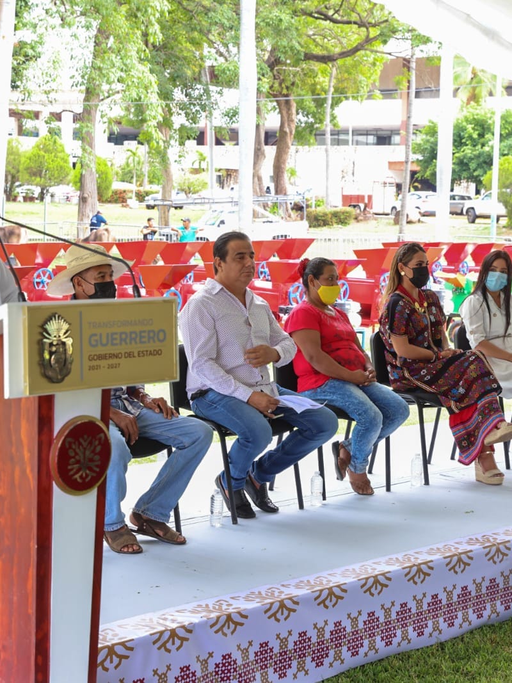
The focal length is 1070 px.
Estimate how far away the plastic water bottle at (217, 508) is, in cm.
397.3
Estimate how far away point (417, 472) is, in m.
4.824
